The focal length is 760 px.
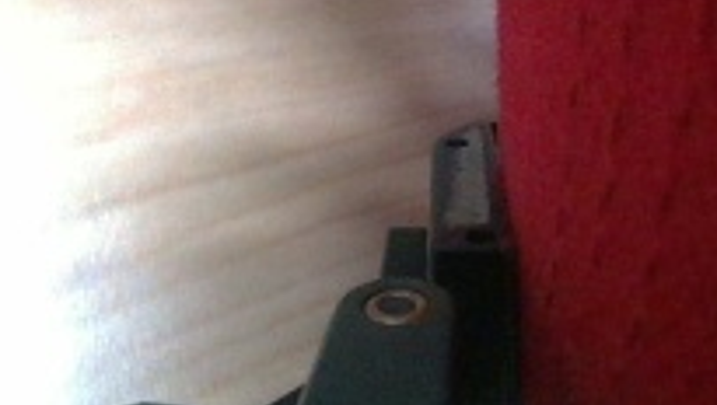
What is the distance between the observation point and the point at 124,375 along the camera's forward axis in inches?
4.61

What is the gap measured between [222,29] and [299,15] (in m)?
0.016

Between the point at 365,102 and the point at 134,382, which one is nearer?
the point at 134,382

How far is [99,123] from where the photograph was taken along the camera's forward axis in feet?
0.447

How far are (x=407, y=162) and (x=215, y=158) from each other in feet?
0.115

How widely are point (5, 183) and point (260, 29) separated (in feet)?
0.178

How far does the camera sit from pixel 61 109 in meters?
0.136

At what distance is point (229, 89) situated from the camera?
145 millimetres

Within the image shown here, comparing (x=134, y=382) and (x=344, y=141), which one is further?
(x=344, y=141)

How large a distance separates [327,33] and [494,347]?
90 mm

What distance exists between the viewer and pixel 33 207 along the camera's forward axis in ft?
0.415

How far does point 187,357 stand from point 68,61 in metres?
0.059

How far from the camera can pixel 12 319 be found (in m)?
0.118

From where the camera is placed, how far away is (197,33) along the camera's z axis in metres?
0.150

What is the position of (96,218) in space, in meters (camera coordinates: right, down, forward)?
(-0.041, 0.002, 0.128)

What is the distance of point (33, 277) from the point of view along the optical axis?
0.121 m

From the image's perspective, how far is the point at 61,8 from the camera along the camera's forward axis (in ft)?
0.481

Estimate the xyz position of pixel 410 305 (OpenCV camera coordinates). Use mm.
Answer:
(5, 10, 76)

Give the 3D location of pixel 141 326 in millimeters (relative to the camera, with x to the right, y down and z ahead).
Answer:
(-32, 19, 121)

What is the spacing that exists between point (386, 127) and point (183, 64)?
40 millimetres
